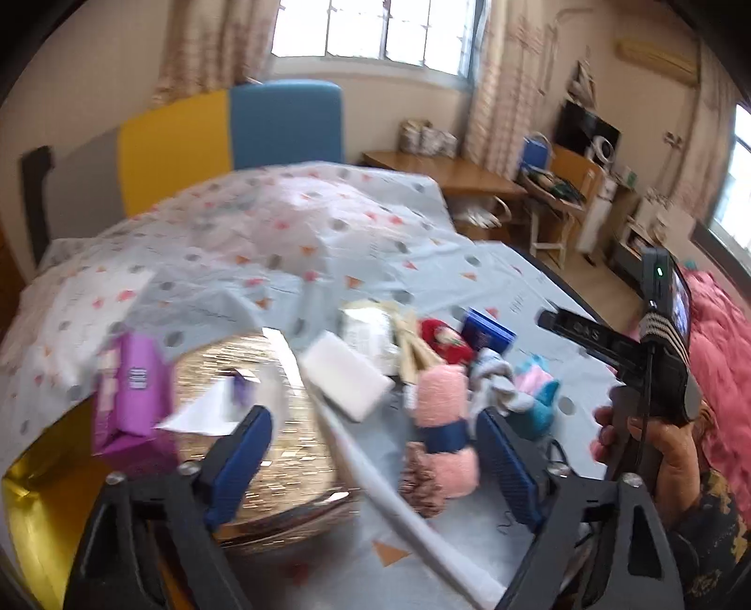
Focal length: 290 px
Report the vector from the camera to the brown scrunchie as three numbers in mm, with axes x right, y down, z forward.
(43, 133, 226)
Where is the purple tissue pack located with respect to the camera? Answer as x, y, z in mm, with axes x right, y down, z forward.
(-170, 44, 148)
